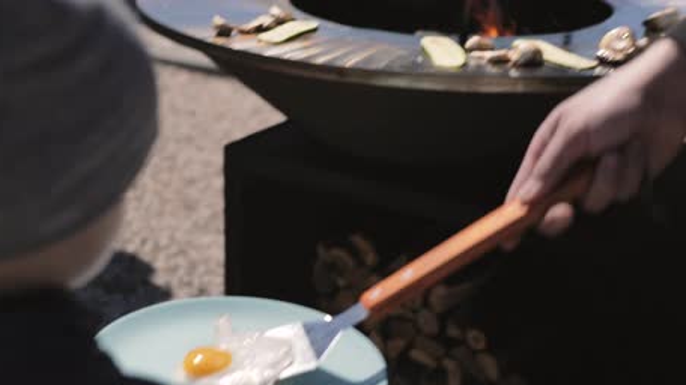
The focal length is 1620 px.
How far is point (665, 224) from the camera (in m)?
1.454
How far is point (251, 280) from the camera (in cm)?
172.9
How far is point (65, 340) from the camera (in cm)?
105.3
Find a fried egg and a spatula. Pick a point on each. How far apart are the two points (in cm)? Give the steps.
Fried egg: at (236, 366), depth ≈ 136.7 cm
Spatula: at (424, 272), depth ≈ 135.5 cm
Gap across the image ≈ 17.6 cm
Depth gap = 136.7 - 135.5 = 1.2 cm
Straight-line distance = √(gap across the image² + depth gap²) = √(17.6² + 1.2²) = 17.6 cm
